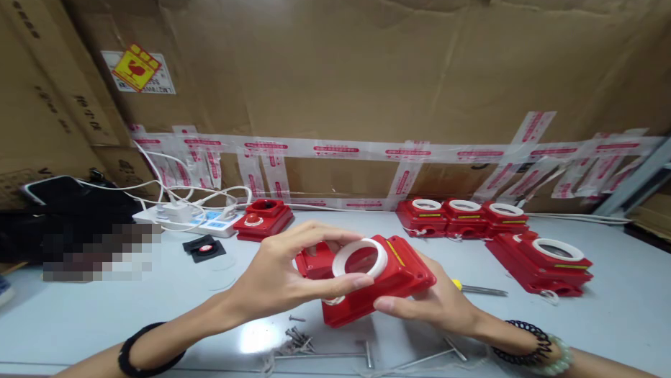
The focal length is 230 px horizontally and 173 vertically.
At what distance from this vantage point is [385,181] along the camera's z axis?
0.487 metres

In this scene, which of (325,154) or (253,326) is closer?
(253,326)

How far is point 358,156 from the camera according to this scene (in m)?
0.440

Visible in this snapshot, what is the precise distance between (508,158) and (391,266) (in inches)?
16.59

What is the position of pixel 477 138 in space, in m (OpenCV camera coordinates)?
(0.250, -0.115, 0.425)

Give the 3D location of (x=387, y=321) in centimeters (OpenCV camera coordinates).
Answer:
(6.2, 20.8, 24.7)

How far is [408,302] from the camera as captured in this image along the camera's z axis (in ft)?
0.532

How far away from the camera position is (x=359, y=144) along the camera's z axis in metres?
0.430

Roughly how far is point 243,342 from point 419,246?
32.7 cm

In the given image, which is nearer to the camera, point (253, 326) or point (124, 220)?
point (253, 326)

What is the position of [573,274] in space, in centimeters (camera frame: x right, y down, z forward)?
(31.6, 15.0, 29.3)

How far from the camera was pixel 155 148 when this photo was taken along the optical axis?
0.470 m

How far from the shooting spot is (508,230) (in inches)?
16.57

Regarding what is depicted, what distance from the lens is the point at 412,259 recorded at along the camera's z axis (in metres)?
0.182

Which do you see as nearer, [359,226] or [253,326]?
[253,326]

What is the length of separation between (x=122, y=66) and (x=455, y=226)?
67.1 centimetres

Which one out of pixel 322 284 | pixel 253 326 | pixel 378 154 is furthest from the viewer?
pixel 378 154

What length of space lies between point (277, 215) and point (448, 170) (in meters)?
0.354

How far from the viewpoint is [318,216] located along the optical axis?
514 millimetres

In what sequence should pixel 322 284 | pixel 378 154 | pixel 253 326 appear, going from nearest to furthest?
1. pixel 322 284
2. pixel 253 326
3. pixel 378 154

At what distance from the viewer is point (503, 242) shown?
37.2cm

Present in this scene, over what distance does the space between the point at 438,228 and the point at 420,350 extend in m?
0.273

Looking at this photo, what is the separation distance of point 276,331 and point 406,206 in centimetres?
36.6
